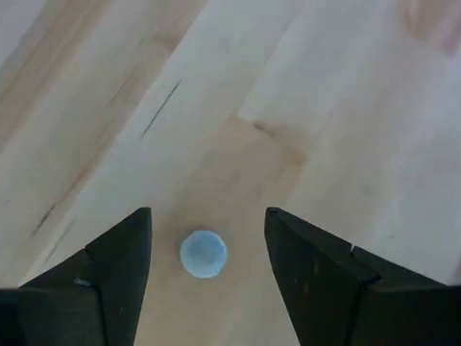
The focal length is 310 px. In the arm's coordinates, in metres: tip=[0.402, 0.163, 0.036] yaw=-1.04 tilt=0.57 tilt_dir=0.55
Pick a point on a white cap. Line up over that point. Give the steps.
White cap: pixel (203, 253)
Spot straight below the gripper: (210, 229)
Offset right in the picture ≈ -0.003 m
Offset up in the picture ≈ -0.011 m
Picture right, in the arm's axes = (cos(yaw), sin(yaw)) = (cos(-1.04), sin(-1.04)) = (0.506, -0.862)
Picture up, in the arm's axes = (-sin(yaw), cos(yaw)) = (0.862, 0.506)
Move = offset right × picture right + offset up × picture up = -0.003 × (0.506, -0.862) + (-0.011) × (0.862, 0.506) = (-0.011, -0.003) m
Target = tip + move = (0.402, 0.163) + (-0.011, -0.003) = (0.391, 0.160) m
Distance to move = √((-0.011)² + (-0.003)²) = 0.011 m
Lined up before the move (within 0.02 m)? 0.011 < 0.02, so yes
